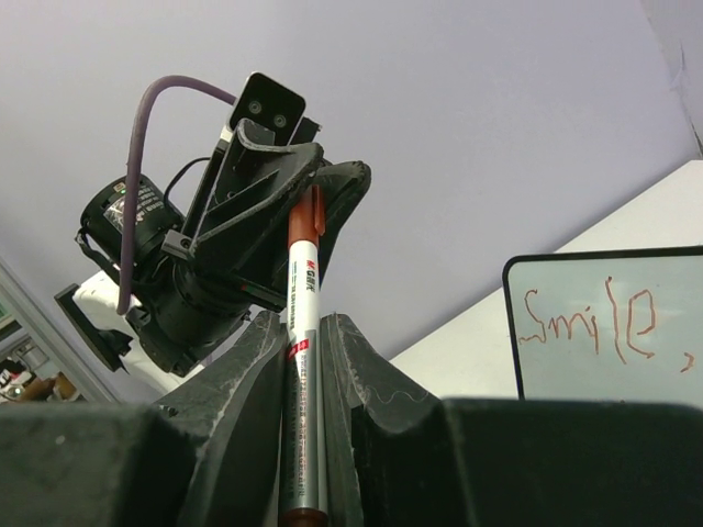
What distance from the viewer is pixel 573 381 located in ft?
1.274

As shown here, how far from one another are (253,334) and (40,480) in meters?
0.087

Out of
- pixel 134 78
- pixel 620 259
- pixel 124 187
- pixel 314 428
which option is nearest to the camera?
pixel 314 428

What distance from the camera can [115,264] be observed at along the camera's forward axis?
315 millimetres

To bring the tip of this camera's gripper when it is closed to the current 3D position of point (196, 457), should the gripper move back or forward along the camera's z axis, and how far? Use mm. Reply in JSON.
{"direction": "back", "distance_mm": 106}

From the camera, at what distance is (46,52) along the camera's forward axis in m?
0.629

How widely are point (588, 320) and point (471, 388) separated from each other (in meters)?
0.294

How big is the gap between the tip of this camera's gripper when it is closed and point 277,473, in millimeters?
57

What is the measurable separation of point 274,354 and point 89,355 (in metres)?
0.757

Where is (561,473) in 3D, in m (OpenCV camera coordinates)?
(0.013, 0.013, 0.031)

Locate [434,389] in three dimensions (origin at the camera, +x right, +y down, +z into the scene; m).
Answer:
(0.115, 0.176, 0.679)

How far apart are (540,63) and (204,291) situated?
70.4 cm

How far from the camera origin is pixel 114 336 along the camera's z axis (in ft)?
1.679

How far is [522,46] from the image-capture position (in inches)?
29.57

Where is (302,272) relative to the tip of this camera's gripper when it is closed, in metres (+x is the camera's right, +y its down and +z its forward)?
(-0.001, -0.015, 0.005)

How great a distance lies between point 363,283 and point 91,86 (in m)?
0.506

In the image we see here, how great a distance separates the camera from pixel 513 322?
1.410ft

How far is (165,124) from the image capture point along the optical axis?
676mm

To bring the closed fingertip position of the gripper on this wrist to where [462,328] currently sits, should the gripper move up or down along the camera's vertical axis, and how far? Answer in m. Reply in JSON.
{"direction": "down", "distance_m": 0.086}

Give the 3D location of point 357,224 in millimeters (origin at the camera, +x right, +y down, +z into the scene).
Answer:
(8, -62, 771)

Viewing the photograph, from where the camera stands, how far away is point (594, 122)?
0.802 metres

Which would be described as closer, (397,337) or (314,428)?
(314,428)

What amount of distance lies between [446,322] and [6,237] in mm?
717

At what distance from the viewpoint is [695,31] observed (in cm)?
72.5

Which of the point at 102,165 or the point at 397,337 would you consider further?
the point at 397,337

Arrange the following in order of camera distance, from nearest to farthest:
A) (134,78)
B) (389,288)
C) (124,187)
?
(124,187) → (134,78) → (389,288)
